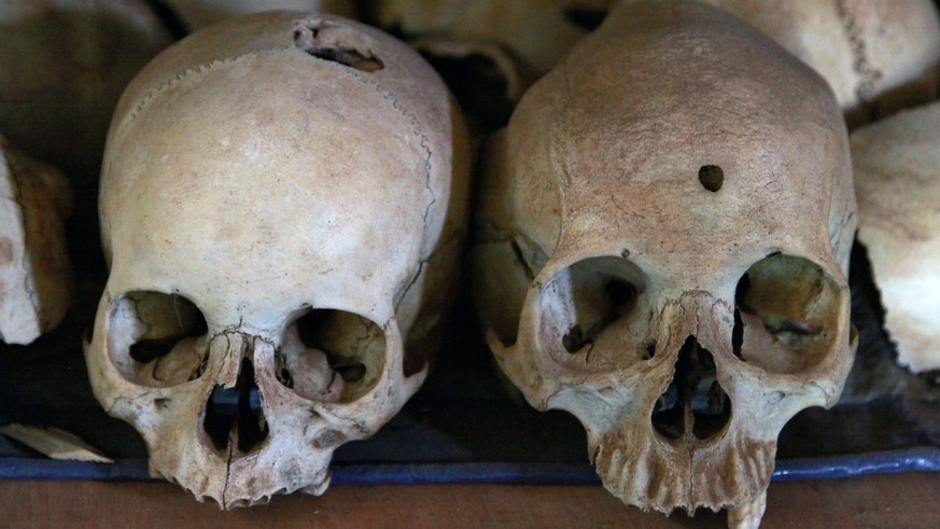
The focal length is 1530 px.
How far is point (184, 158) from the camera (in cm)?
52.9
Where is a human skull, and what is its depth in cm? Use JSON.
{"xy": [276, 249], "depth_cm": 52.1}
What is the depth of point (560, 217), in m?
0.542
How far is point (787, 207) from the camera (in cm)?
52.7
